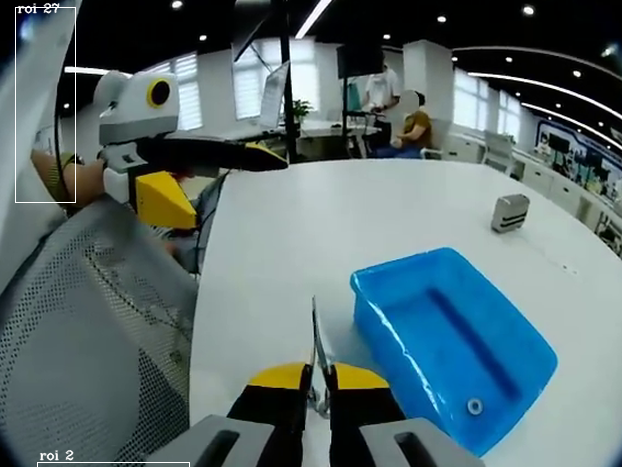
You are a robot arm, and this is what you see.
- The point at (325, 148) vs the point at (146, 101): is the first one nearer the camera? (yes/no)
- no
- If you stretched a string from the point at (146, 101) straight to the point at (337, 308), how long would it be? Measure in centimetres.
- 26.4 centimeters
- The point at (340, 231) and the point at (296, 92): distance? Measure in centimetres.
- 413.0 centimeters
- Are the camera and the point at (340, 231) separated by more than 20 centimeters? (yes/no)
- yes
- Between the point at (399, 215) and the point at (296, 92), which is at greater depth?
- the point at (296, 92)
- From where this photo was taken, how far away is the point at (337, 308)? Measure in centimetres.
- 22.1 centimeters
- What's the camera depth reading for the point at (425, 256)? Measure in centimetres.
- 20.2 centimeters
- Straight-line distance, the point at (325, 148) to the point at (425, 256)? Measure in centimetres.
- 260.3 centimeters
